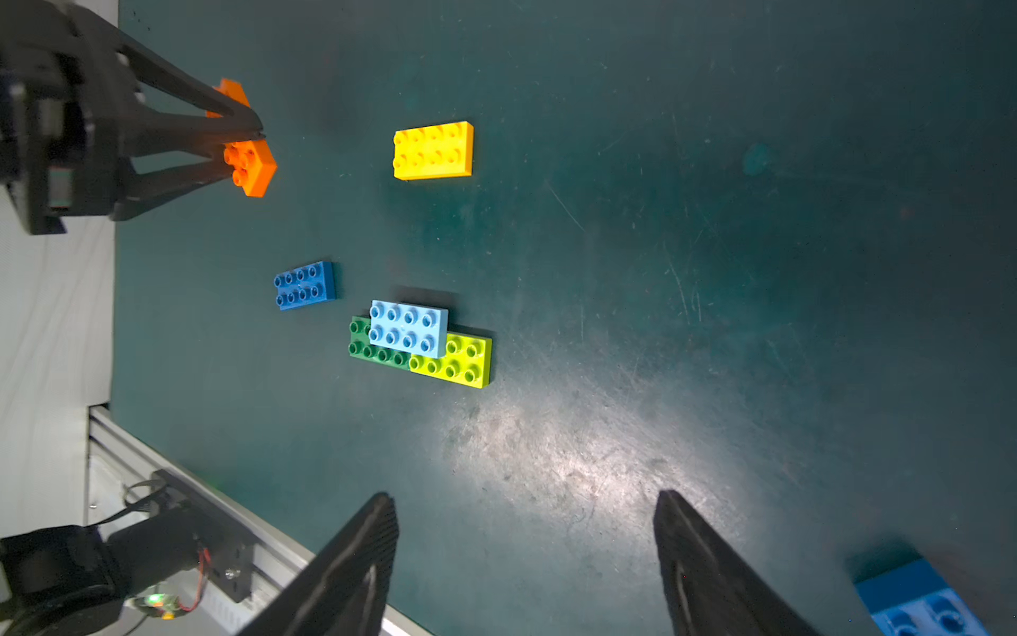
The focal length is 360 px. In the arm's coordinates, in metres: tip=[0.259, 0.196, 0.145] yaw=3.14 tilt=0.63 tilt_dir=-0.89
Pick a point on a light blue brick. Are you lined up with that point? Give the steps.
Light blue brick: pixel (408, 327)
Going straight down, the gripper lands at: (607, 406)
Offset right in the picture ≈ -0.142 m
Offset up in the picture ≈ 0.044 m
Picture right, in the arm's axes = (cos(yaw), sin(yaw)) = (cos(3.14), sin(3.14)) = (-1.000, 0.002)
Picture up, in the arm's axes = (-sin(yaw), cos(yaw)) = (-0.002, -1.000)
Move = offset right * picture right + offset up * picture up = -0.142 * (-1.000, 0.002) + 0.044 * (-0.002, -1.000) = (0.142, -0.044) m
Goal = tip + move = (0.259, 0.196) + (0.142, -0.044) = (0.401, 0.152) m
Distance to move = sqrt(0.142^2 + (-0.044)^2) = 0.149 m
Lined up (within 0.02 m)? 0.149 >= 0.02, so no
